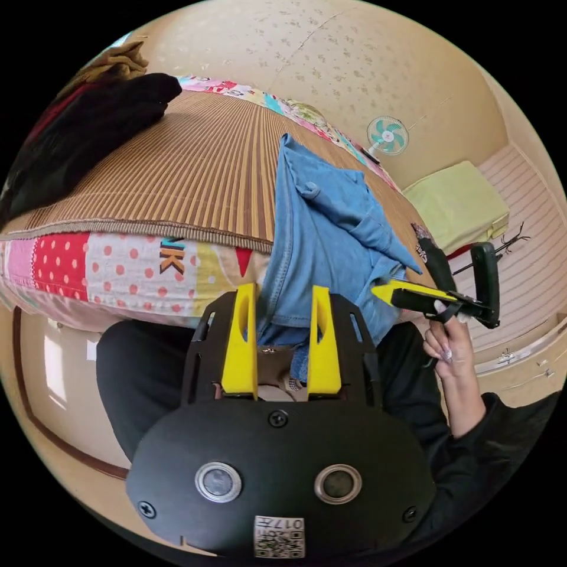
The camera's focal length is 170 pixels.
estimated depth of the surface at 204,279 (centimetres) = 16.7
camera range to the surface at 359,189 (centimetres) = 42.6
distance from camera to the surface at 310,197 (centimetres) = 25.9
